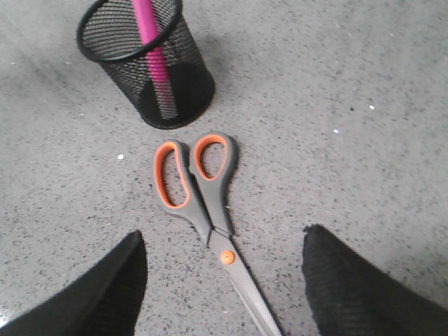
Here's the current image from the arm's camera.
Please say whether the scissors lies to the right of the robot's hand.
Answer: no
